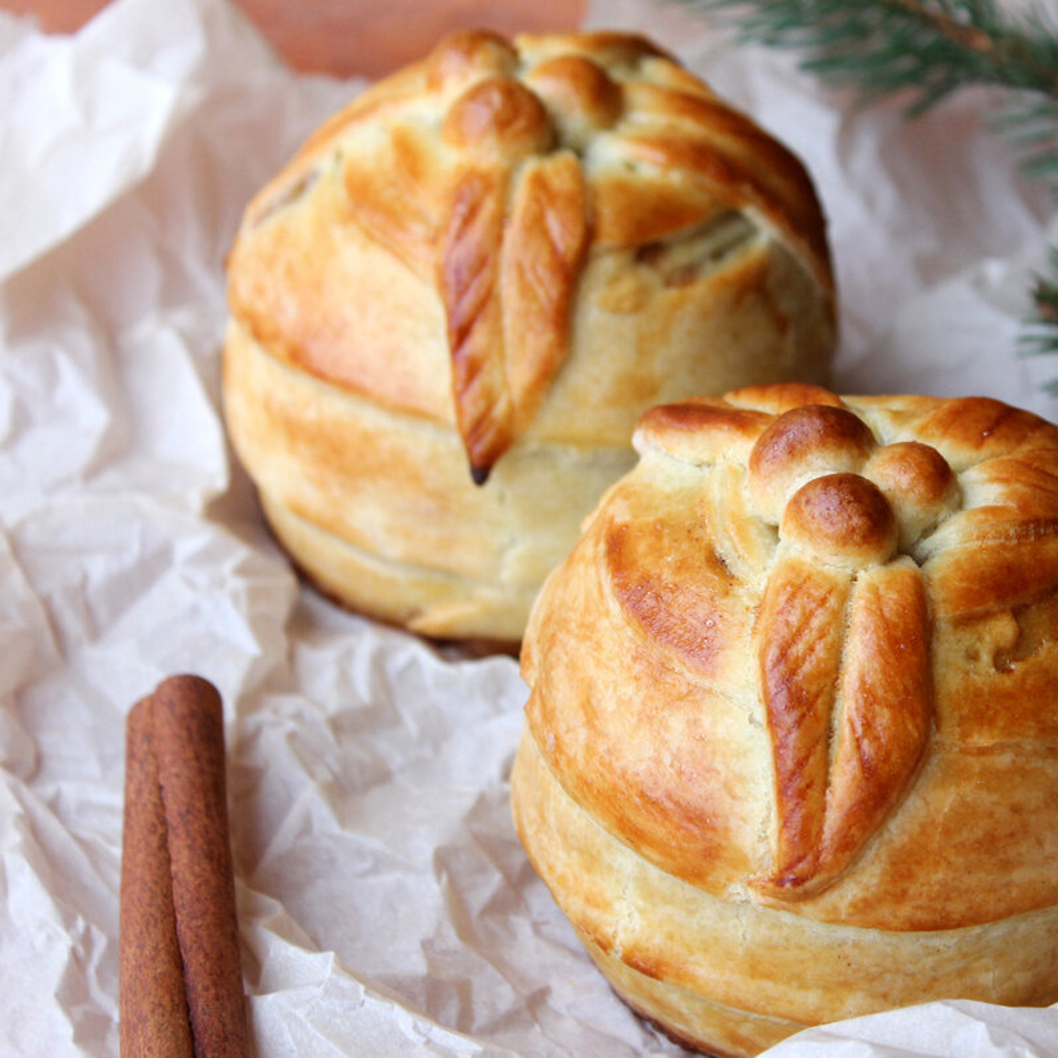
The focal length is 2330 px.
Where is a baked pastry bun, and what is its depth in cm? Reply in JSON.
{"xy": [505, 313], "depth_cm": 34.1}
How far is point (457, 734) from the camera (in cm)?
35.3
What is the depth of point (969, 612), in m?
0.278
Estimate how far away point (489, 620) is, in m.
0.362
